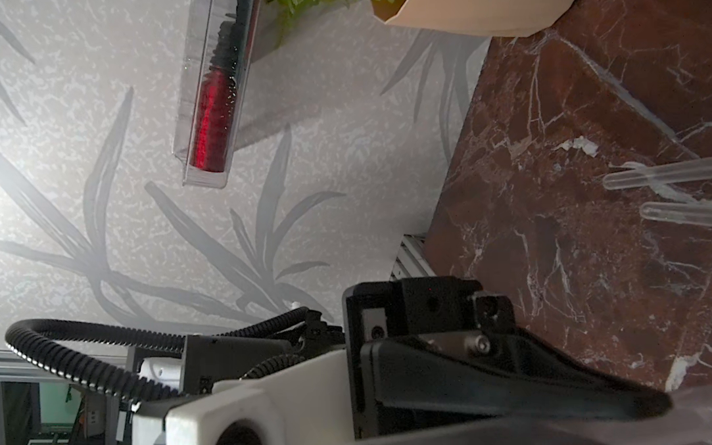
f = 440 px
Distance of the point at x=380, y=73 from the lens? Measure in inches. 26.7
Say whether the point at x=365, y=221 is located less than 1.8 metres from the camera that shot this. Yes
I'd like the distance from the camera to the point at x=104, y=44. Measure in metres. 0.552
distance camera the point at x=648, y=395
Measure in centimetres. 11.4
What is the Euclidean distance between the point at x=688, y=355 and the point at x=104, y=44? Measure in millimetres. 683
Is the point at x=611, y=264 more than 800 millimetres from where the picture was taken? No
